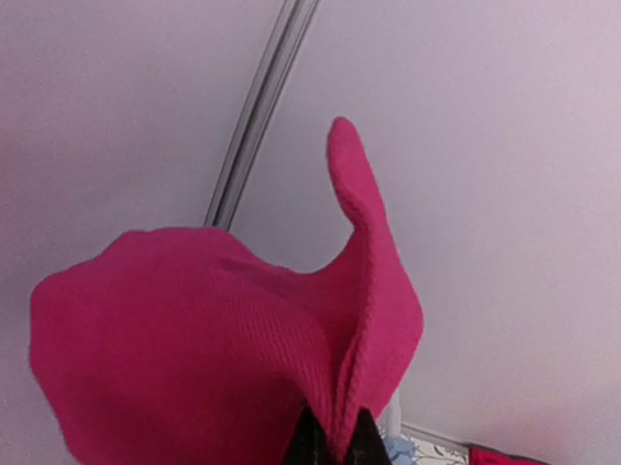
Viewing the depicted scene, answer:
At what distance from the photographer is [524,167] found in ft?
1.556

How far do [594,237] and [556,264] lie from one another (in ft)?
0.213

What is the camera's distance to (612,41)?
0.377 metres

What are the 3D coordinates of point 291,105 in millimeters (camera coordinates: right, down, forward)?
(-24, -151, 501)

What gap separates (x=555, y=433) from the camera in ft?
2.224

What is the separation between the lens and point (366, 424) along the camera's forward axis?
0.276 ft

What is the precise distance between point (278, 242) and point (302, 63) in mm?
245

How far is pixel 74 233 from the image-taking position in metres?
0.255

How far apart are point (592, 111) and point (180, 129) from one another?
1.475 feet

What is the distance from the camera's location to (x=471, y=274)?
0.557 meters

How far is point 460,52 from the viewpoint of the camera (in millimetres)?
430

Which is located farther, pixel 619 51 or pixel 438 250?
pixel 438 250

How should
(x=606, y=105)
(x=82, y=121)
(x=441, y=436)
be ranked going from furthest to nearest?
(x=441, y=436) → (x=606, y=105) → (x=82, y=121)

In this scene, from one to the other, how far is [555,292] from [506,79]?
30.9cm

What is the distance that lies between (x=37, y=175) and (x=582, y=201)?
1.840ft

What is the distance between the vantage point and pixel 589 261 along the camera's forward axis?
0.510 metres

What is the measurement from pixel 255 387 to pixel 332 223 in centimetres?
46.7

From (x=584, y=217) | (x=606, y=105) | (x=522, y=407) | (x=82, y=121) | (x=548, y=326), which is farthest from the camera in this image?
(x=522, y=407)

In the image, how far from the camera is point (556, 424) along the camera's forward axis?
2.186 feet

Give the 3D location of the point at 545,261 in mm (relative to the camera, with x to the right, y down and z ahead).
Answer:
(314, 43, 526)

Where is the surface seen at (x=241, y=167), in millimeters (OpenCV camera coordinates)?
(-87, -81, 538)

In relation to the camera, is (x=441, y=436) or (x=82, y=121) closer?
(x=82, y=121)

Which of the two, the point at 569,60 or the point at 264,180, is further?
the point at 264,180
